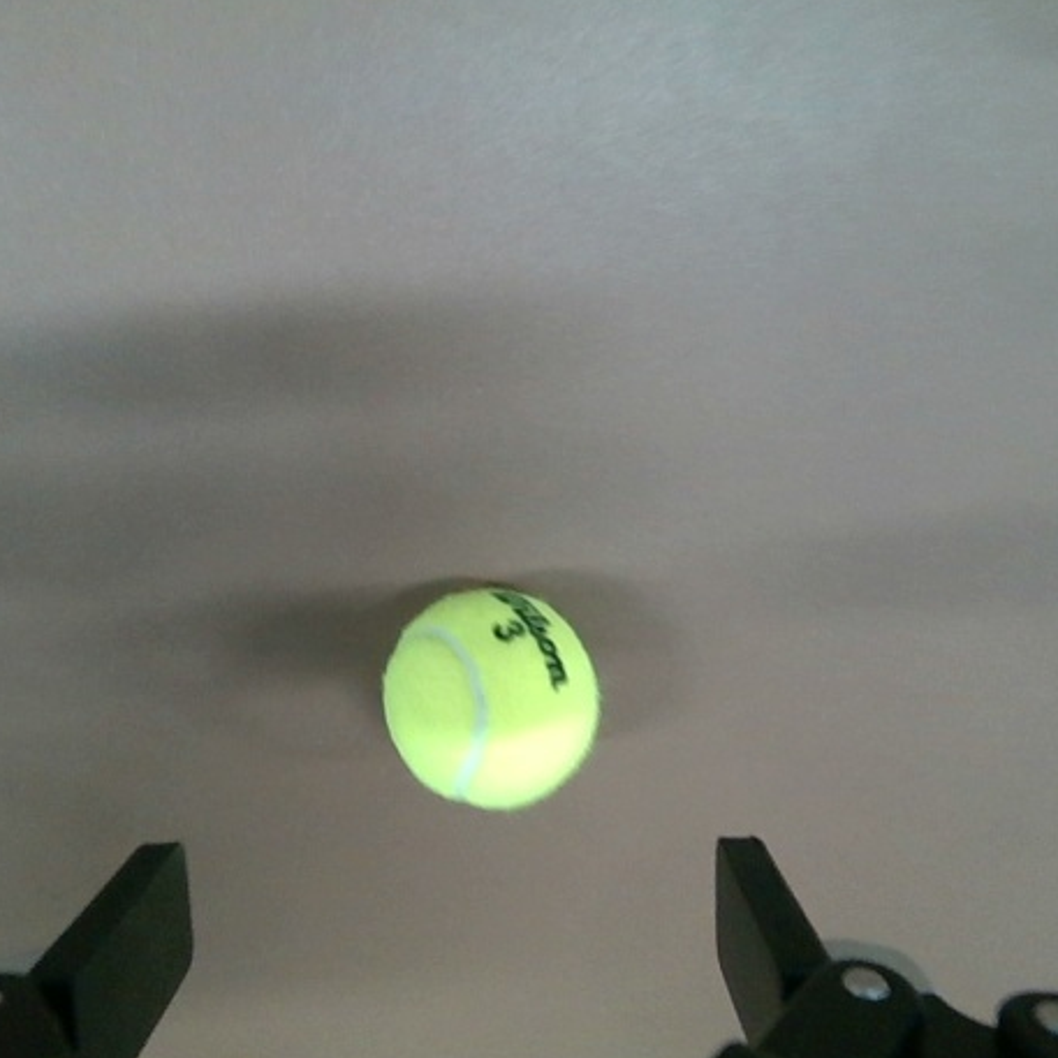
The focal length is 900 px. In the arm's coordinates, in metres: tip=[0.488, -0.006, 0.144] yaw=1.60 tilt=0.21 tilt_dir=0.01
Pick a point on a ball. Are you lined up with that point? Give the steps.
Ball: at (494, 695)
Going straight down, the gripper lands at: (472, 623)
Offset right in the picture ~ 0.006 m
Offset up in the picture ~ -0.015 m
Picture right, in the arm's axes = (cos(yaw), sin(yaw)) = (cos(1.60), sin(1.60)) = (-0.029, 1.000)
Picture up, in the arm's axes = (-sin(yaw), cos(yaw)) = (-1.000, -0.029)
Move = offset right * picture right + offset up * picture up = 0.006 * (-0.029, 1.000) + (-0.015) * (-1.000, -0.029) = (0.015, 0.006) m
Goal = tip + move = (0.488, -0.006) + (0.015, 0.006) = (0.503, 0.000) m
Length of the move = sqrt(0.015**2 + 0.006**2) = 0.016 m
Lined up (within 0.02 m)? 0.016 < 0.02, so yes
